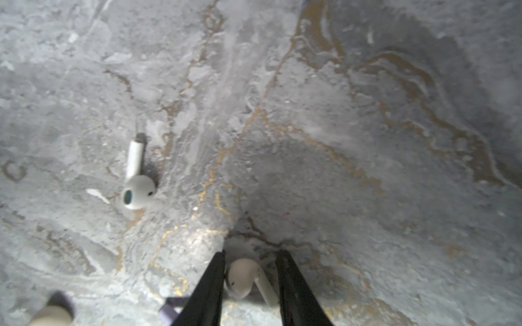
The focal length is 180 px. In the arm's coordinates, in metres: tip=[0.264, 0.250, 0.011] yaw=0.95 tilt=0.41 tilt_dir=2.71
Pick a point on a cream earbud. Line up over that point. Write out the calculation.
Cream earbud: at (240, 278)
Going straight down, the gripper lands at: (249, 262)
Error right in the image ≈ -0.005 m
Error up in the image ≈ -0.006 m
Image right, in the arm's axes = (cos(yaw), sin(yaw)) = (cos(0.95), sin(0.95)) = (0.582, 0.813)
Image up, in the arm's axes = (-sin(yaw), cos(yaw)) = (-0.813, 0.582)
Move = error right × image right + error up × image up = -0.005 × (0.582, 0.813) + (-0.006) × (-0.813, 0.582) = (0.002, -0.008) m
New position = tip + move = (0.264, 0.250) + (0.002, -0.008) = (0.266, 0.242) m
Length of the move = √(0.002² + (-0.008)²) = 0.008 m
Lined up to begin with (within 0.02 m)? 0.008 < 0.02, so yes
